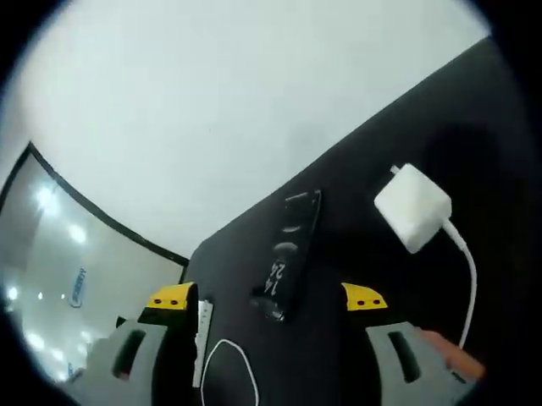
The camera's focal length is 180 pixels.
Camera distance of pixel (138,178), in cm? About 37.7 cm from the camera.
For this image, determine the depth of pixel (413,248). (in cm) Its depth is about 8.9 cm.
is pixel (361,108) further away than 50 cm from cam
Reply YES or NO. NO
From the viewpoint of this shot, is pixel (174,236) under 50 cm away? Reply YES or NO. NO
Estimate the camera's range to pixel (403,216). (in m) It's 0.092 m away.
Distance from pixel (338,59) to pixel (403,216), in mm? I get 182 mm.
